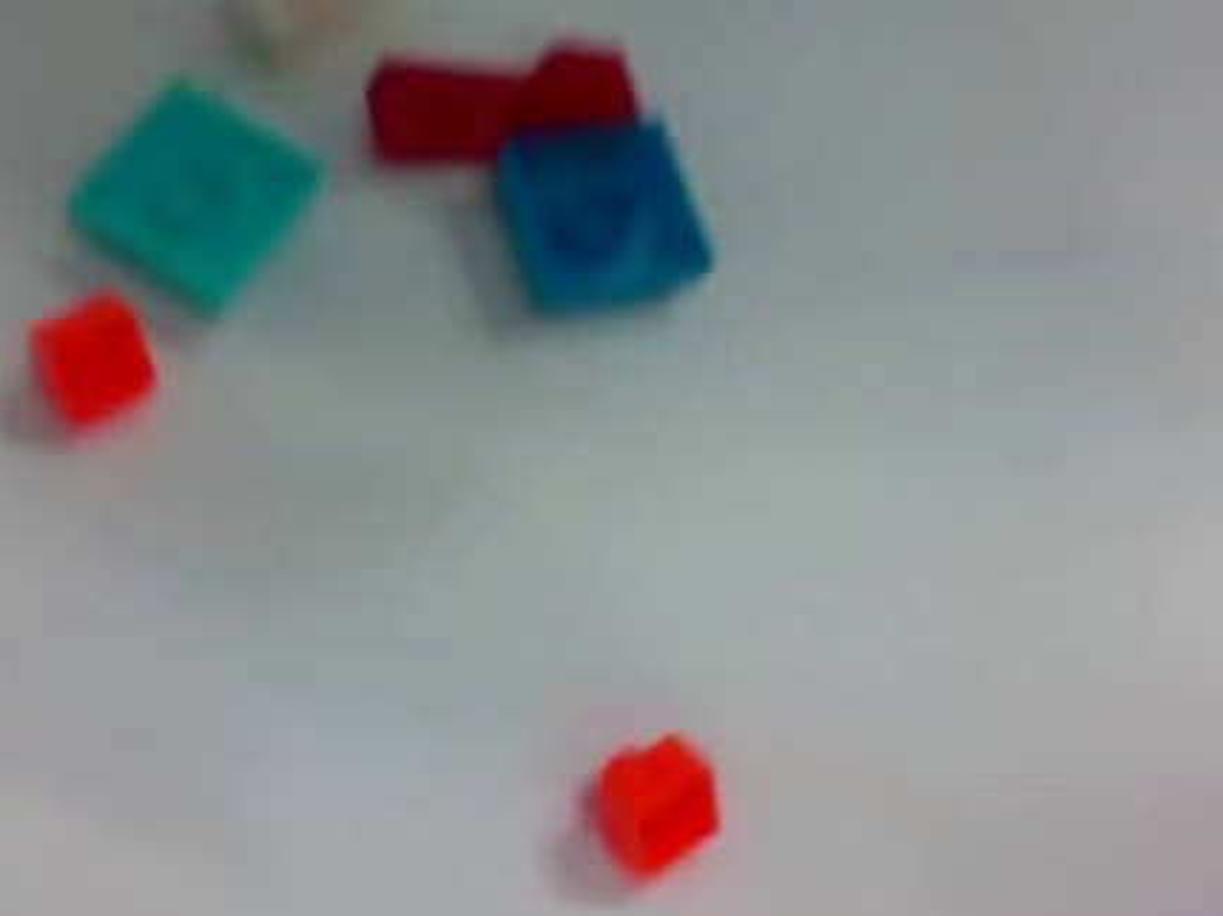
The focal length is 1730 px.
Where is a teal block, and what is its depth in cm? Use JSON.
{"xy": [189, 194], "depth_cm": 29.6}
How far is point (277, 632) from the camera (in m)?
0.276
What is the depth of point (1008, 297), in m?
0.325
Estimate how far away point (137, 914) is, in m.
0.255
